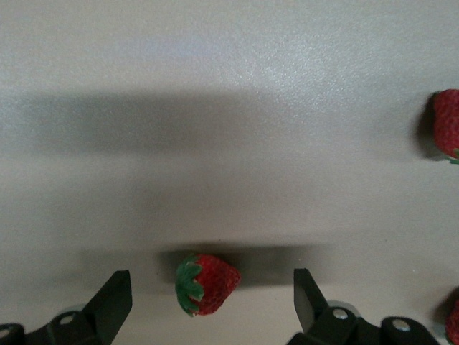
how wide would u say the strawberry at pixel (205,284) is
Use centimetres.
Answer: Something like 3.0 centimetres.
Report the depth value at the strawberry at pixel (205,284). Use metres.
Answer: Depth: 0.144 metres.
